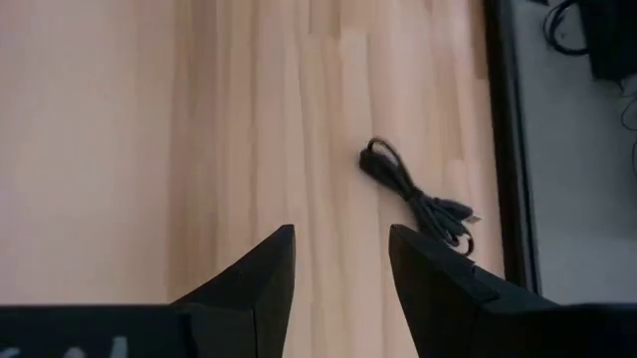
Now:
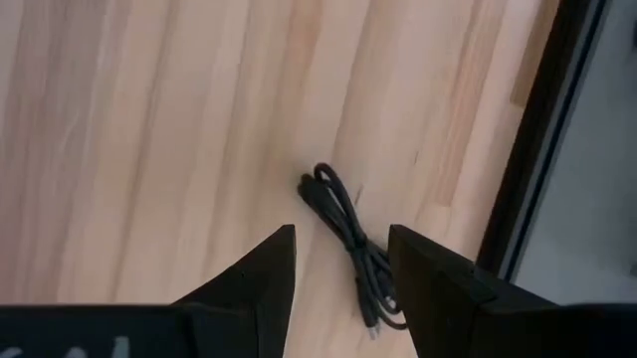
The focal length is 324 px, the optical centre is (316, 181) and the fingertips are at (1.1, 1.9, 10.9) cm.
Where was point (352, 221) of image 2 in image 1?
[407, 176]
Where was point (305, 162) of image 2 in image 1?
[358, 143]
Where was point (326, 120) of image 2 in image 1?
[362, 111]
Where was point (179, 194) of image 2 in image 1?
[282, 180]
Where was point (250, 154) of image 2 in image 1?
[321, 144]
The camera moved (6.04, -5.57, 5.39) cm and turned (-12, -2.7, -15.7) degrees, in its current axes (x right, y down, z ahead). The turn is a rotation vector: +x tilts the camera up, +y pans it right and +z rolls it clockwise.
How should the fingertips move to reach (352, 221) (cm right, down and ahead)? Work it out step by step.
Same point in image 1: (407, 176)
Lens distortion: small
Without the rotation = (407, 176) rotated by (12, 2.7, 15.7) degrees = (433, 135)
Disparity in y = 135 - 221 = -86 px
Pixels from centre = 135 - 181 = -46 px
Depth = (focal length * move down - pixels from centre * move ahead) / disparity = (324 * (-5.57) - (-46) * 5.39) / (-86) = (-1804.68 - (-247.94)) / (-86) = -1556.74 / (-86) = 18.1 cm
Right of the camera = (x - centre x) * depth / focal length = (352 - 316) * 18.1 / 324 = 2.0 cm
Down from the camera = (y - centre y) * depth / focal length = (221 - 181) * 18.1 / 324 = 2.2 cm
From the fingertips = (right, down, depth) - fingertips = (2.0, 2.2, 18.1) - (1.1, 1.9, 10.9) = (0.9, 0.3, 7.2) cm
If I closed now, would that point be between the fingertips? no
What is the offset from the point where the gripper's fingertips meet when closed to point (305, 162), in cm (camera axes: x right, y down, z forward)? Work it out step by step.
Same point in image 1: (358, 143)
Lens distortion: small
Without the rotation = (358, 143) rotated by (12, 2.7, 15.7) degrees = (394, 88)
Disparity in x = 394 - 305 = 89 px
Pixels from centre = 394 - 316 = 78 px
Depth = (focal length * move right - pixels from centre * move ahead) / disparity = (324 * 6.04 - 78 * 5.39) / 89 = (1956.96 - 420.42) / 89 = 1536.54 / 89 = 17.3 cm
Right of the camera = (x - centre x) * depth / focal length = (305 - 316) * 17.3 / 324 = -0.6 cm
Down from the camera = (y - centre y) * depth / focal length = (162 - 181) * 17.3 / 324 = -1.0 cm
From the fingertips = (right, down, depth) - fingertips = (-0.6, -1.0, 17.3) - (1.1, 1.9, 10.9) = (-1.7, -2.9, 6.4) cm
If I closed now, would that point be between the fingertips? no
